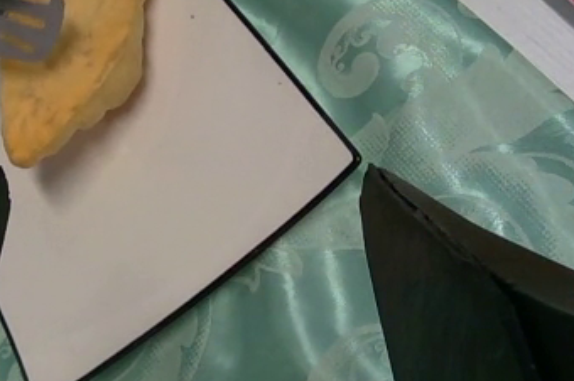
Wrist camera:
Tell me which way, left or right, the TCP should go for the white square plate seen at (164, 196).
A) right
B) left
B) left
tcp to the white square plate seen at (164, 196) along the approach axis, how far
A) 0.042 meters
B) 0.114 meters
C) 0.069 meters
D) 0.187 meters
B) 0.114 meters
